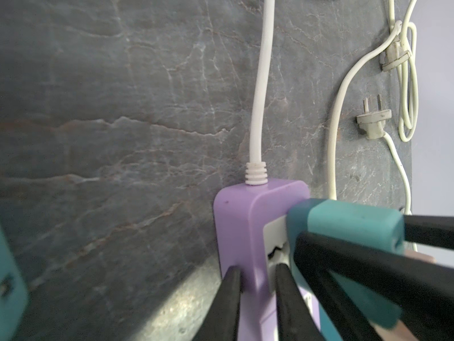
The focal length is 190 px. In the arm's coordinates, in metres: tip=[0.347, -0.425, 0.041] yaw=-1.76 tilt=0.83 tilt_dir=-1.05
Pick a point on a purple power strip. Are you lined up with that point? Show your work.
Purple power strip: at (247, 206)
Where the gripper would land if it went straight down: (251, 278)
Gap right in the image ≈ -0.007 m
Gap up in the image ≈ 0.034 m
Image right, in the arm's axes = (cos(yaw), sin(yaw)) = (cos(-1.76), sin(-1.76)) = (-0.188, -0.982)
Image up, in the arm's axes = (-sin(yaw), cos(yaw)) = (0.982, -0.188)
Move = gap right × image right + gap up × image up = -0.007 × (-0.188, -0.982) + 0.034 × (0.982, -0.188) = (0.035, 0.000) m
New position = tip + move = (0.347, -0.425) + (0.035, 0.000) = (0.382, -0.425) m
Distance to move = √(0.035² + 0.000²) = 0.035 m
Lined up (within 0.02 m)? 0.035 ≥ 0.02, so no
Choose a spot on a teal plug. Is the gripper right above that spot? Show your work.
Teal plug: at (370, 226)
Where the gripper would land if it went straight down: (251, 278)
Gap right in the image ≈ 0.020 m
Gap up in the image ≈ 0.029 m
Image right, in the arm's axes = (cos(yaw), sin(yaw)) = (cos(-1.76), sin(-1.76)) = (-0.188, -0.982)
Image up, in the arm's axes = (-sin(yaw), cos(yaw)) = (0.982, -0.188)
Move = gap right × image right + gap up × image up = 0.020 × (-0.188, -0.982) + 0.029 × (0.982, -0.188) = (0.025, -0.025) m
New position = tip + move = (0.347, -0.425) + (0.025, -0.025) = (0.372, -0.450) m
Distance to move = √(0.025² + (-0.025)²) = 0.035 m
Lined up (within 0.02 m)? 0.035 ≥ 0.02, so no
